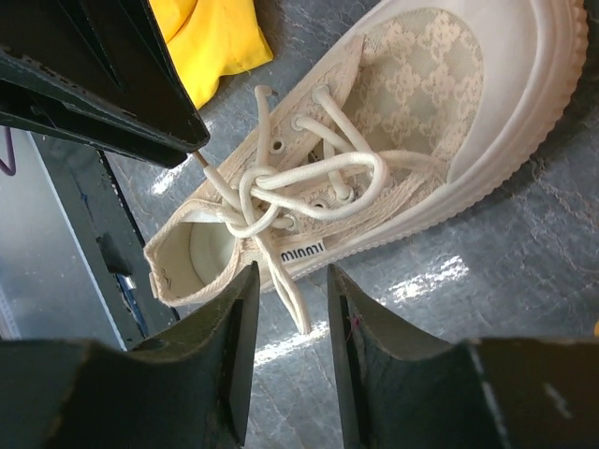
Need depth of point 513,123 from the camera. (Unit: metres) 0.133
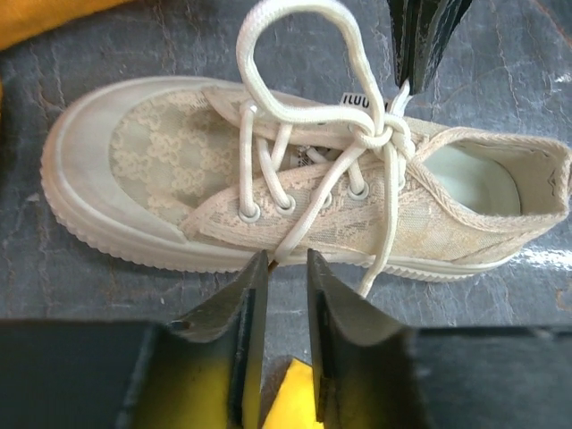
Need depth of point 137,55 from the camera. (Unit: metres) 0.208
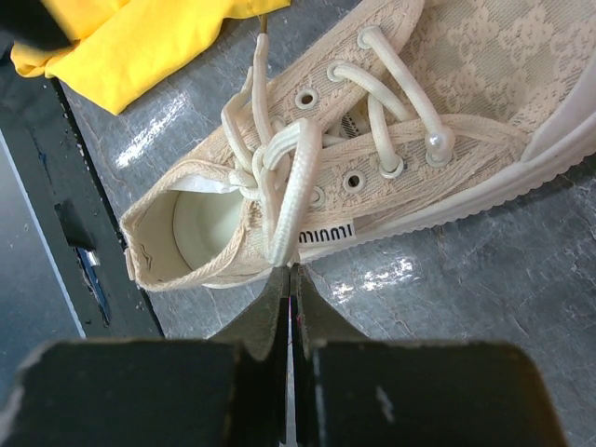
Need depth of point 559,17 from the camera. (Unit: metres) 0.108
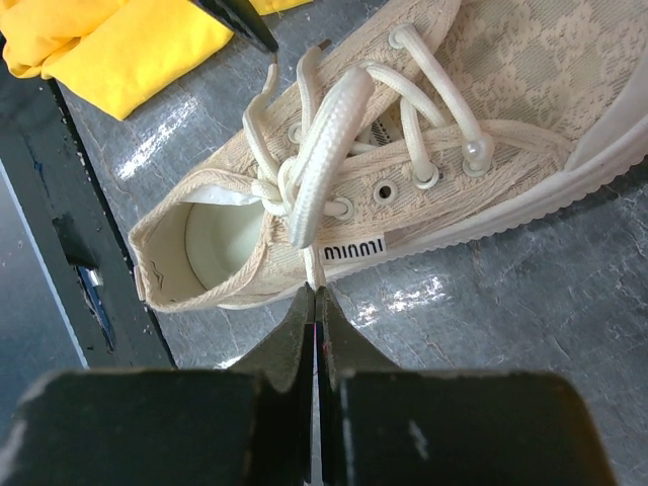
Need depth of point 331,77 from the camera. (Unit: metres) 0.139
